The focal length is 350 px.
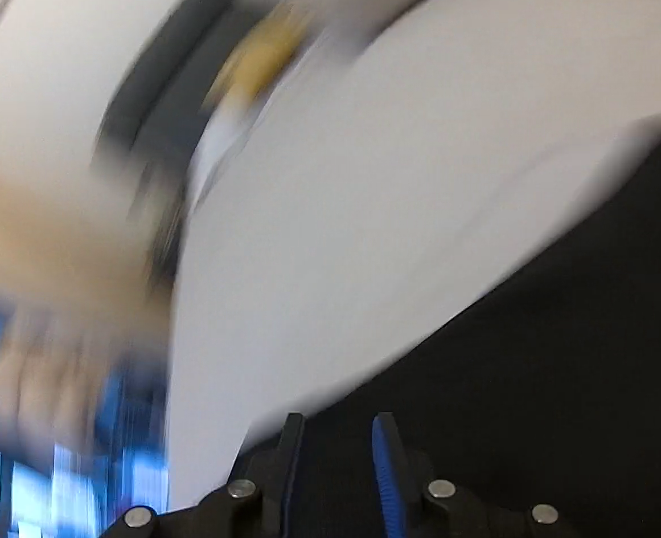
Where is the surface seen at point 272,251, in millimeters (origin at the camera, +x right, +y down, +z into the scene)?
(-79, -26, 478)

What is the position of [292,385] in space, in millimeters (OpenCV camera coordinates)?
(-35, 103, 299)

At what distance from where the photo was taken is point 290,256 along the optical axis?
1.397ft

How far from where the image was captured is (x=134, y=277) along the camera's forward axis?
170.1cm

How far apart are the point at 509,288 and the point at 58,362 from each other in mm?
1299

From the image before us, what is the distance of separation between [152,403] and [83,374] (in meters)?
0.53

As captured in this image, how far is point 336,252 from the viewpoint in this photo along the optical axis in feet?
1.15

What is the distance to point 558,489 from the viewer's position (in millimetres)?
110

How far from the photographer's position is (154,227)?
5.879ft

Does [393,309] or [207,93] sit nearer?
[393,309]

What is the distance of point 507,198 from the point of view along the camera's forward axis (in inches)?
8.84

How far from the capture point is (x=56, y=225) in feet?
5.23

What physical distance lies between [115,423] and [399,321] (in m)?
1.51

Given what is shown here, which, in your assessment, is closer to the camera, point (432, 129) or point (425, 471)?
point (425, 471)

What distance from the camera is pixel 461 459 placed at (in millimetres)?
156

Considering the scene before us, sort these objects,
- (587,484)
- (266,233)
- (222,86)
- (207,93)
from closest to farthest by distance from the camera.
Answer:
(587,484) < (266,233) < (222,86) < (207,93)

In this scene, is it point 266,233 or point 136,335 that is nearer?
point 266,233

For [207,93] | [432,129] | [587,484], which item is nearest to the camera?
[587,484]

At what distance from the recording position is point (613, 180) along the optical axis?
0.537 feet

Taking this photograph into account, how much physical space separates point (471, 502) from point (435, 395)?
0.435 feet

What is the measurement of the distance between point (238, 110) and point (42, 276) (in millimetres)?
1214

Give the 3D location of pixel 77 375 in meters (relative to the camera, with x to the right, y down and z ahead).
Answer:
(-0.887, 0.324, 0.944)

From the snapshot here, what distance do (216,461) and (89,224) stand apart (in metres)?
1.93
